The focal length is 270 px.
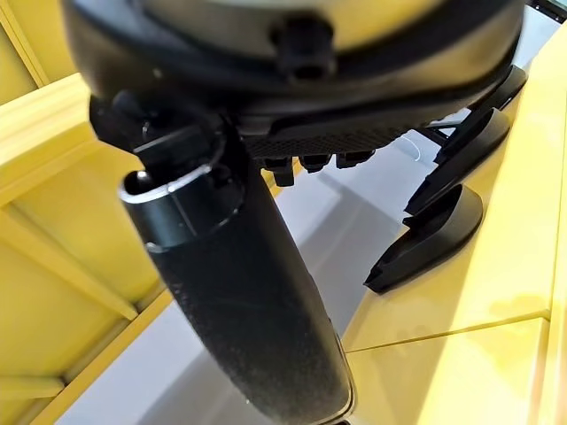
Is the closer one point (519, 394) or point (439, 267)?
point (519, 394)

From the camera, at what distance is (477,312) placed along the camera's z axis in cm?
26.6

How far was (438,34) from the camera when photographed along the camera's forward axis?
0.048 m

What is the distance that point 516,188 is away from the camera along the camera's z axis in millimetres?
359

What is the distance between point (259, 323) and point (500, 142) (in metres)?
0.660

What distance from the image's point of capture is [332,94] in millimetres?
53

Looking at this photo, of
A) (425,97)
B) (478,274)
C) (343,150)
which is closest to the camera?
(425,97)

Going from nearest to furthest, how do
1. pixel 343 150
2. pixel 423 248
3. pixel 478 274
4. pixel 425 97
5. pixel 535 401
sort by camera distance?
1. pixel 425 97
2. pixel 343 150
3. pixel 535 401
4. pixel 478 274
5. pixel 423 248

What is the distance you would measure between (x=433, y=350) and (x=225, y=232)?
321 mm

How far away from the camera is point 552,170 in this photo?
31.1 cm

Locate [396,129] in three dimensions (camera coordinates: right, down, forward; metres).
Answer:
(0.030, -0.024, 0.068)

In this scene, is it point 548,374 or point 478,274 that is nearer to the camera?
point 548,374

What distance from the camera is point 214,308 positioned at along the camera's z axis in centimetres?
6.2

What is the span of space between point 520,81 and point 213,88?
88.1cm

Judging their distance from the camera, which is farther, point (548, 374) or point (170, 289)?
point (548, 374)

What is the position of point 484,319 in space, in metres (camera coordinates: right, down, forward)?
(0.193, 0.091, 0.252)

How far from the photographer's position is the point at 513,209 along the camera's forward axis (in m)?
0.329

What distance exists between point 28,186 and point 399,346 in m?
0.423

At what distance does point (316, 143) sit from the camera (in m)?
0.072

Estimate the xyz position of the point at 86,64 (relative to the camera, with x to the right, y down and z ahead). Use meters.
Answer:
(-0.036, -0.030, 0.049)

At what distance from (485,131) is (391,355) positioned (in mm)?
469

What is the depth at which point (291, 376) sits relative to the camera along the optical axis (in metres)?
0.080

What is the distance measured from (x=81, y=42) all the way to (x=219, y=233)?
0.042 m
